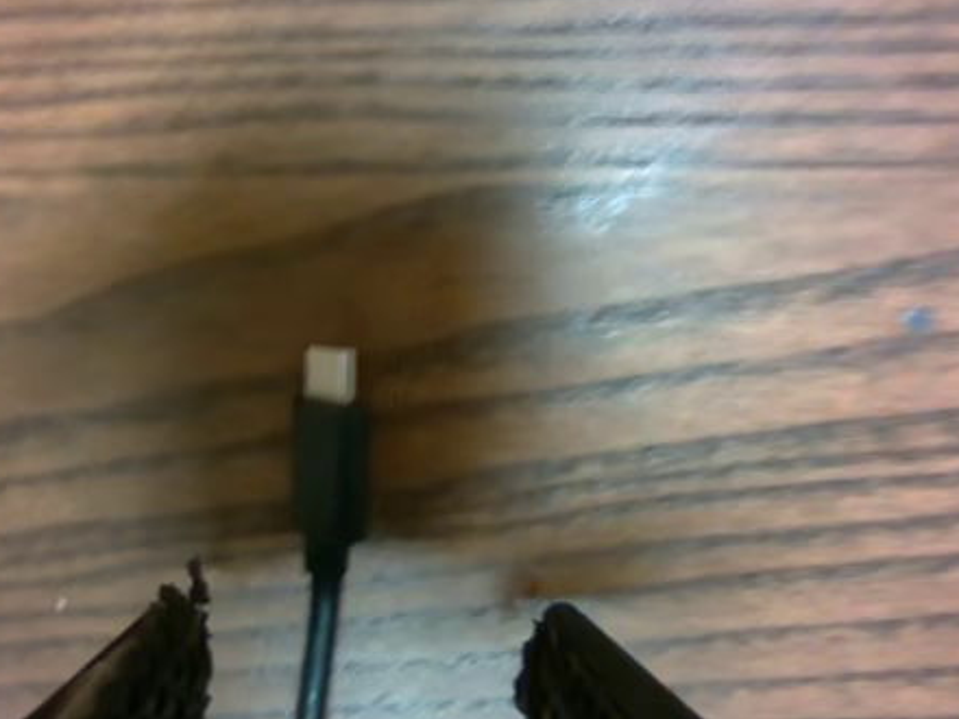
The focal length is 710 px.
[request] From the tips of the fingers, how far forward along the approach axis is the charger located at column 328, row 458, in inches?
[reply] 0.6
